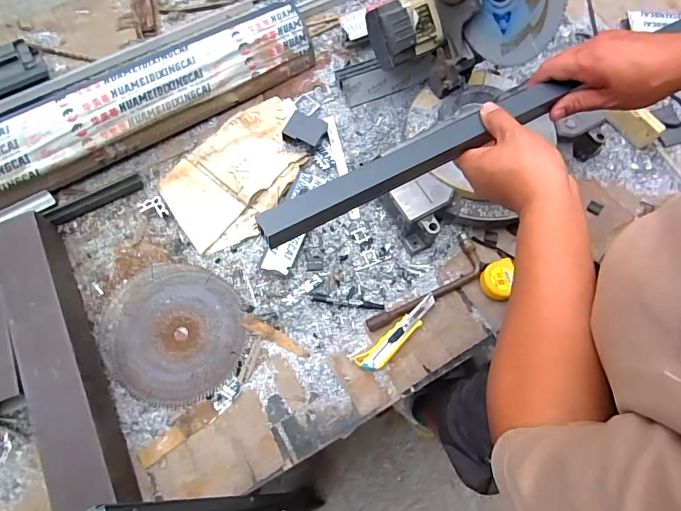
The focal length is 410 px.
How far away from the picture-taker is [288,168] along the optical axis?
84.4cm

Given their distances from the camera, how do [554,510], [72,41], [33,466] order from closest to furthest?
1. [554,510]
2. [33,466]
3. [72,41]

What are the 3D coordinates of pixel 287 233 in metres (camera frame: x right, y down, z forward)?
(-0.051, -0.021, 0.395)

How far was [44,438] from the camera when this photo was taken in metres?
0.60

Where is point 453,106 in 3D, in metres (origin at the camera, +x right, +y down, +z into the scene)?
(0.220, -0.292, 0.809)

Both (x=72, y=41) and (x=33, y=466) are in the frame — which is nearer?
(x=33, y=466)

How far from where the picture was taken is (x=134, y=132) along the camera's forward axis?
2.658 feet

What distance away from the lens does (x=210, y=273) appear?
79.2 cm

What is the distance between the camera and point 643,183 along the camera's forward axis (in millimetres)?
866

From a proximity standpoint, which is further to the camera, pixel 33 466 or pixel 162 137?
pixel 162 137

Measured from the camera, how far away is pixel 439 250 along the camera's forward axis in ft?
2.62

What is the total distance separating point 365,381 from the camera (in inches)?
27.77

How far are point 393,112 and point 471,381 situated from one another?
1.847 ft

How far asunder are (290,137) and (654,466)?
31.14 inches

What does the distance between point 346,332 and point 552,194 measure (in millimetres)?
450

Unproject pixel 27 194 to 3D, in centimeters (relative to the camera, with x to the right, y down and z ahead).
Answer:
(-59.6, -11.7, 78.8)

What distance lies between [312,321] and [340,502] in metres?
0.79

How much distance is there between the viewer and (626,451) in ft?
0.65

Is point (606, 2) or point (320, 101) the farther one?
point (606, 2)

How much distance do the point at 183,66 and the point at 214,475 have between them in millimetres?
743

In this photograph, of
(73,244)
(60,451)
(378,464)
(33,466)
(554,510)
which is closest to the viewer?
(554,510)

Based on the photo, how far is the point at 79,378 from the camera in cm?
64.4

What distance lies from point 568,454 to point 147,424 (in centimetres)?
66.1
